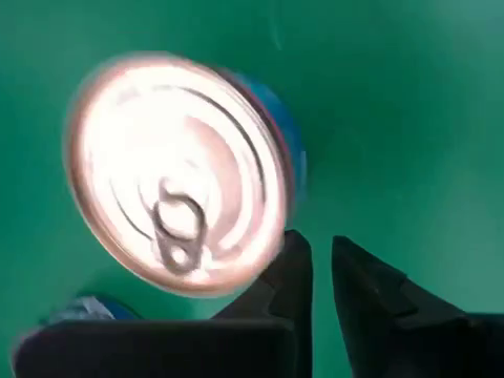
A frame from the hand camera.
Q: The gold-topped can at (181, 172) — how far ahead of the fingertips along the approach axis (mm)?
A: Around 15 mm.
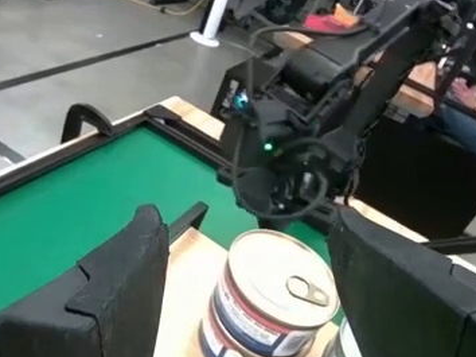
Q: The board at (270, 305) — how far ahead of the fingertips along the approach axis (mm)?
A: Around 144 mm.
